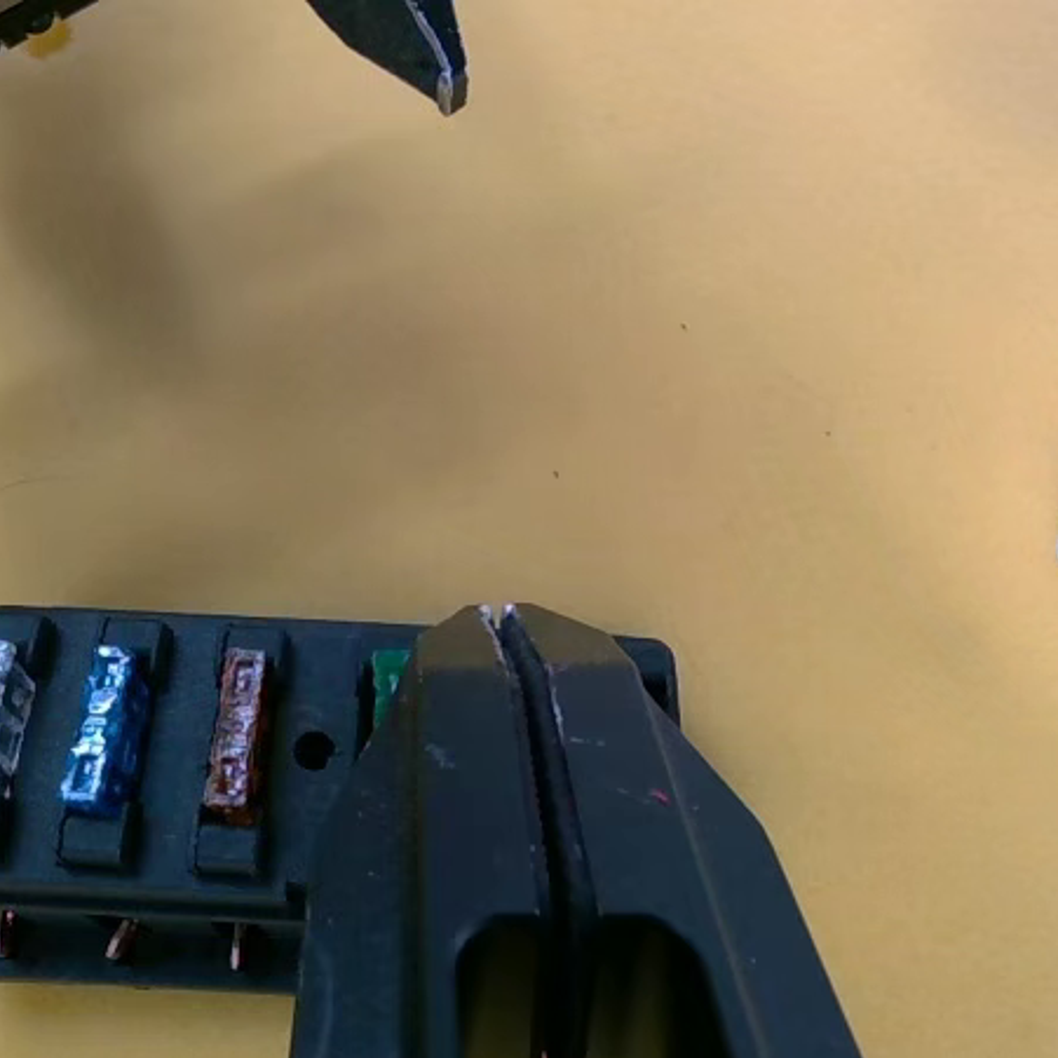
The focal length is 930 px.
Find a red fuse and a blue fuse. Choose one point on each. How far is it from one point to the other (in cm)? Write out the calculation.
Red fuse: pixel (233, 787), depth ≈ 10.9 cm
Blue fuse: pixel (102, 772), depth ≈ 10.9 cm
Difference in the image plane ≈ 1.5 cm
Depth difference = 10.9 - 10.9 = 0.0 cm
Straight-line distance = sqrt(difference in the image plane^2 + depth difference^2) = sqrt(1.5^2 + 0.0^2) = 1.5 cm
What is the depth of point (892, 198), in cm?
17.0
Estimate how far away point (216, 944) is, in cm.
11.9
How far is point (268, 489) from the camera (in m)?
0.15
